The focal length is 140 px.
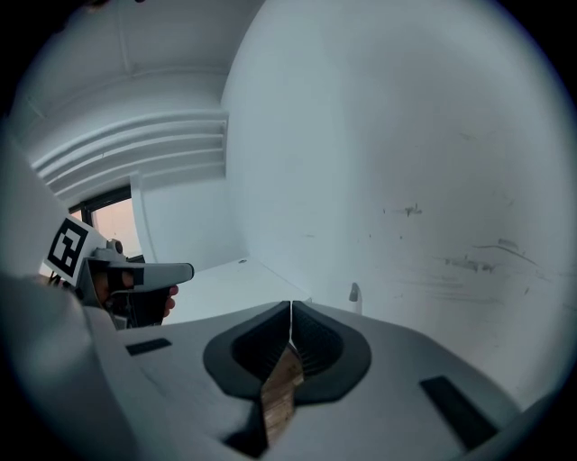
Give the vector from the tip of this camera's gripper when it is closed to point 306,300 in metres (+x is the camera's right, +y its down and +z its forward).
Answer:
(0.067, 0.207, 0.383)

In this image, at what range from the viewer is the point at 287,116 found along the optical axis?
1.209ft

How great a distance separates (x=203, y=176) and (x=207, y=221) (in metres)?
0.50

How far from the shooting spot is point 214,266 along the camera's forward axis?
4.493 ft

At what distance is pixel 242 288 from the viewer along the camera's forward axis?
64.3 cm

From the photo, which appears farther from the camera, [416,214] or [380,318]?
[380,318]

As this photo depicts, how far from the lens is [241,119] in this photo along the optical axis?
701mm

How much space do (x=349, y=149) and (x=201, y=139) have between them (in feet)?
5.32

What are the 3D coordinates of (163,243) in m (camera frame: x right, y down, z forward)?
(-1.303, 0.113, 1.101)

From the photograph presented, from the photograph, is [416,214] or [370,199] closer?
[416,214]

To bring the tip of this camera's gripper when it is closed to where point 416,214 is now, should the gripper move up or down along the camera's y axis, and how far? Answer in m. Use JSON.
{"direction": "up", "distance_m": 0.082}

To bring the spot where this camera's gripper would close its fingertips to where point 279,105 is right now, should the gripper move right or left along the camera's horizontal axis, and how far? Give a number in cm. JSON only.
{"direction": "left", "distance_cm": 3.4}

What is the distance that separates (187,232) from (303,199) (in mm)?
1378

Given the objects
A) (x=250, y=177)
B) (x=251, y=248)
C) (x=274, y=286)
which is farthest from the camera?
(x=251, y=248)

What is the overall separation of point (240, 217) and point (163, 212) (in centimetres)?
85.9

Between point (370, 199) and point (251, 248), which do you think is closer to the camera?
point (370, 199)

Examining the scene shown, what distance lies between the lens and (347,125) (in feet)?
0.76

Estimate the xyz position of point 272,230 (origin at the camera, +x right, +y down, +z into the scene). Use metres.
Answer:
(-0.085, -0.008, 0.650)

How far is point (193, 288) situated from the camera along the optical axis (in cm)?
68.7

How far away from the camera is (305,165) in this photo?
367 mm

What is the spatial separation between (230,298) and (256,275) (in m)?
0.23

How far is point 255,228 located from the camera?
86.5 centimetres

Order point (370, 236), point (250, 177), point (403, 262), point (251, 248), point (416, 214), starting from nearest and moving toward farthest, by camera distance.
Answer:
1. point (416, 214)
2. point (403, 262)
3. point (370, 236)
4. point (250, 177)
5. point (251, 248)

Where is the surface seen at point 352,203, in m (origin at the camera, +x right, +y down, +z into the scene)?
(0.134, -0.062, 0.279)

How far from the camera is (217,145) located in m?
1.31

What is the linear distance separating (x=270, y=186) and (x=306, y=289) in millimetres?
456

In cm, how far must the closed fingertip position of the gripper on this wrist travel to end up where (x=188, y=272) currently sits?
13.2
